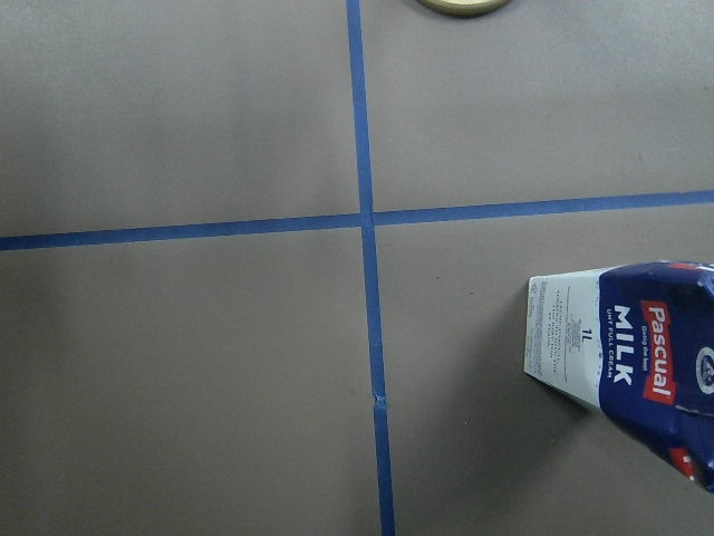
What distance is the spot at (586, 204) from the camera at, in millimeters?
383
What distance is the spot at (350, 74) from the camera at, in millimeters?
385
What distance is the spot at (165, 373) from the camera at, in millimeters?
382
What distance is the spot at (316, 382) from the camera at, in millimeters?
382
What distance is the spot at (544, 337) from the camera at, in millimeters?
343
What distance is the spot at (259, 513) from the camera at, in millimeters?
380
